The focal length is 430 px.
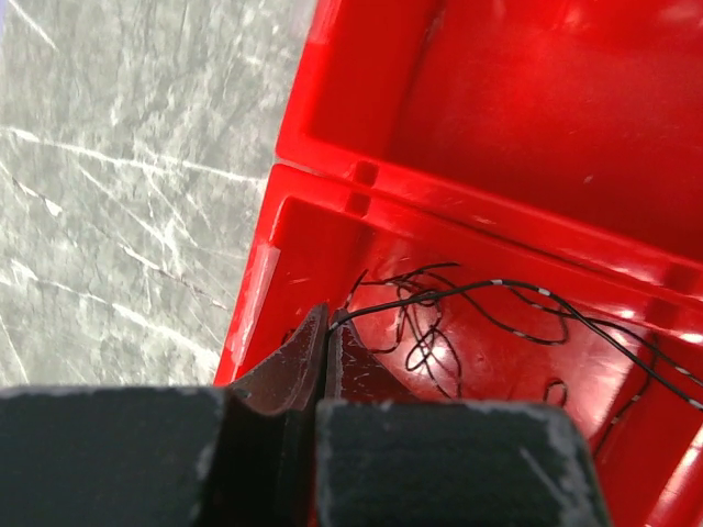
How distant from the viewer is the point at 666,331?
0.359ft

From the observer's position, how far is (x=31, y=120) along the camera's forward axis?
0.996 ft

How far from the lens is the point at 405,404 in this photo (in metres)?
0.034

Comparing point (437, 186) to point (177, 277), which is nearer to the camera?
point (437, 186)

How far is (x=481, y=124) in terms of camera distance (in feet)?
0.627

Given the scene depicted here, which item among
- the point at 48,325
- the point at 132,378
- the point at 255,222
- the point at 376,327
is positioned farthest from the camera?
the point at 48,325

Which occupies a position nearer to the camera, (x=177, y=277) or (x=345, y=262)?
(x=345, y=262)

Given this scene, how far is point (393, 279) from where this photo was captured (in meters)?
0.212

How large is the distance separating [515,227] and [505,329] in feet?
0.294

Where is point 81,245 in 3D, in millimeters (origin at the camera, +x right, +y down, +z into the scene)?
(-187, -15, 298)

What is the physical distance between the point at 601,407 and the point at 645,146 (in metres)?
0.110

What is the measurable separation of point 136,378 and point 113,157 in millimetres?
148

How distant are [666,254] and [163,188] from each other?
0.256 meters

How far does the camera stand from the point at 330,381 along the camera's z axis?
0.085m

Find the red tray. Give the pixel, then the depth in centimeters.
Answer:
(363, 208), 13.6 centimeters

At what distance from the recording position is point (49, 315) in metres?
0.319

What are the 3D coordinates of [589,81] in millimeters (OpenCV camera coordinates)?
(98, -76, 175)

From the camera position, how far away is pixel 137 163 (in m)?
0.271
